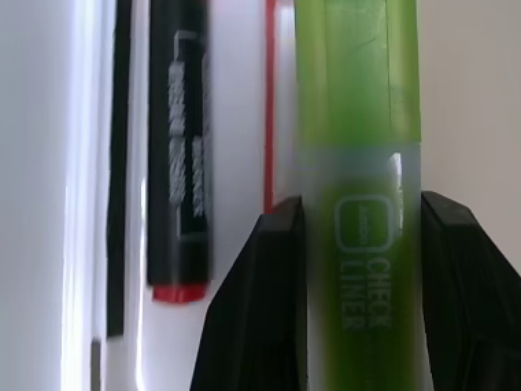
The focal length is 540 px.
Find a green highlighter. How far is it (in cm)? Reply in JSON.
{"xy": [359, 152], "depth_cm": 11.5}
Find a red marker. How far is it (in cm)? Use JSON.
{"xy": [177, 110], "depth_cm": 15.7}
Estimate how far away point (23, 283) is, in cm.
14.4
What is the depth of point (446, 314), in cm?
9.4
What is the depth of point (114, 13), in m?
0.166
